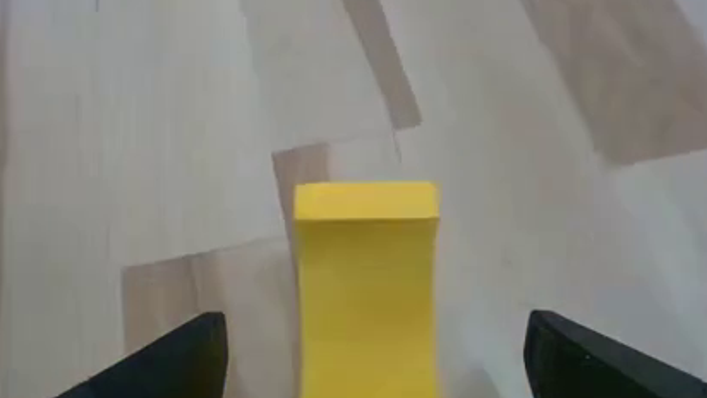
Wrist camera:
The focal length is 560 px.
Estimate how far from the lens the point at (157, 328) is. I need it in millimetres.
129 millimetres
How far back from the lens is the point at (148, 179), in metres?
0.150 metres
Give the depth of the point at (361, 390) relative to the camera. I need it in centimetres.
11.1 centimetres
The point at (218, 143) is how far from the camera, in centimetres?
15.5 centimetres
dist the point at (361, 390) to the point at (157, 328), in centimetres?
5.3 centimetres
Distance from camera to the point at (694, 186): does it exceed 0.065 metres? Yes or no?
yes
